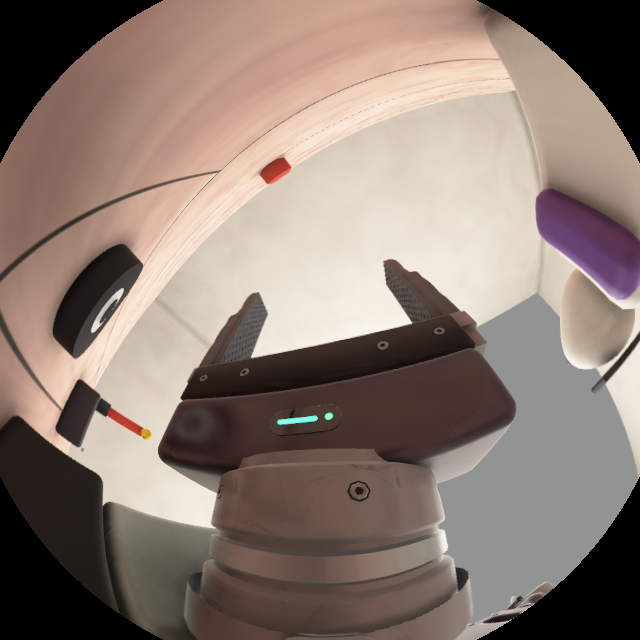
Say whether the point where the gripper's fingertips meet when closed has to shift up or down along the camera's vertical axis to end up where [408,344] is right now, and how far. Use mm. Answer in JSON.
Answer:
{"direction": "down", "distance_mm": 36}

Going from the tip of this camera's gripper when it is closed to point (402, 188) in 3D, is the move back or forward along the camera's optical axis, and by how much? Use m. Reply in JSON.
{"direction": "forward", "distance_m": 0.826}

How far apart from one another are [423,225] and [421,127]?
2.047ft

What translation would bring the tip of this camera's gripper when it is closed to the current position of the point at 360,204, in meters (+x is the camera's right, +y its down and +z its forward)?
(0.229, -0.632, 0.907)

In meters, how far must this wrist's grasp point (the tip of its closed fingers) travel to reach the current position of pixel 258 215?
1.169

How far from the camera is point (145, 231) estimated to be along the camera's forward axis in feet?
0.267

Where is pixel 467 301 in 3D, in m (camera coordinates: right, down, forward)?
(1.262, -0.158, 1.534)

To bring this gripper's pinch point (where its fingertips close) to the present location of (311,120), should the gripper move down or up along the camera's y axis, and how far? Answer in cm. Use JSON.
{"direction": "up", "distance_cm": 11.9}

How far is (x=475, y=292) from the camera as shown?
1470 millimetres

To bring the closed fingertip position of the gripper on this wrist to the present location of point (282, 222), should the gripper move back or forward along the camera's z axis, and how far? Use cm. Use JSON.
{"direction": "forward", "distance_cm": 97.9}

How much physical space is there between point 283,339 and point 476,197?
184.3 centimetres

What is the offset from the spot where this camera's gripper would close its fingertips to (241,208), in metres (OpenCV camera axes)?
(-0.465, -0.629, 0.906)

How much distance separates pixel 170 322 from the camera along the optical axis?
1553 millimetres

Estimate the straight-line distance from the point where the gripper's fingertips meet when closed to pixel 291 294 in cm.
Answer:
134.7

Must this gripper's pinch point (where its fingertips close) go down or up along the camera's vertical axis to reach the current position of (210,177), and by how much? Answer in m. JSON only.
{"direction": "up", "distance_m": 0.057}

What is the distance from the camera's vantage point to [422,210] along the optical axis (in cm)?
108.7

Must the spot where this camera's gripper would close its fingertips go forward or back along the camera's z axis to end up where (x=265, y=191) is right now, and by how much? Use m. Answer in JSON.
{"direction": "forward", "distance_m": 0.849}

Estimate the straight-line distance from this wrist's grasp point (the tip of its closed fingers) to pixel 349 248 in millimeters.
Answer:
1185

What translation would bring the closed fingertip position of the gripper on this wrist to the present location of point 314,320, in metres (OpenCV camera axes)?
(-0.045, 0.032, 1.485)

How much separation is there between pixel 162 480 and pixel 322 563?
1725 millimetres
